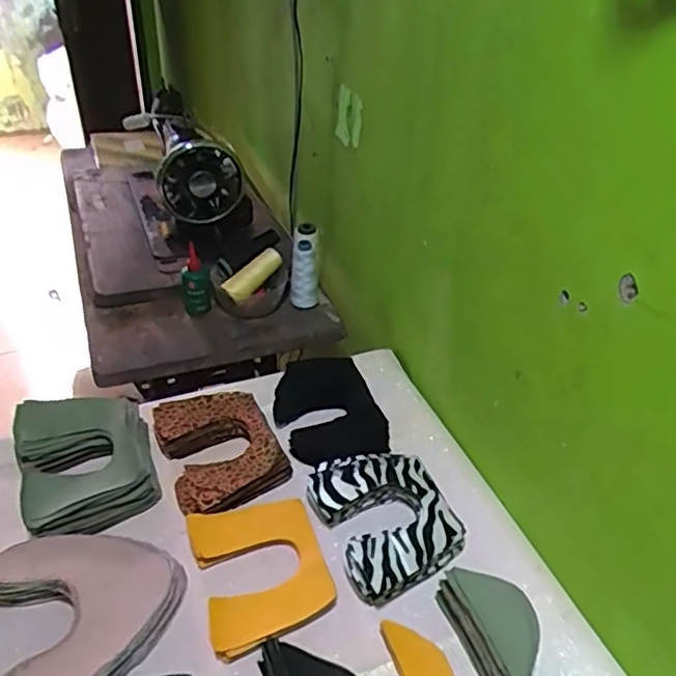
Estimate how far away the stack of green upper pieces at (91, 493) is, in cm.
72.2
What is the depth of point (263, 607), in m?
0.64
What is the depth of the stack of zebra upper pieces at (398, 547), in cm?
69.2
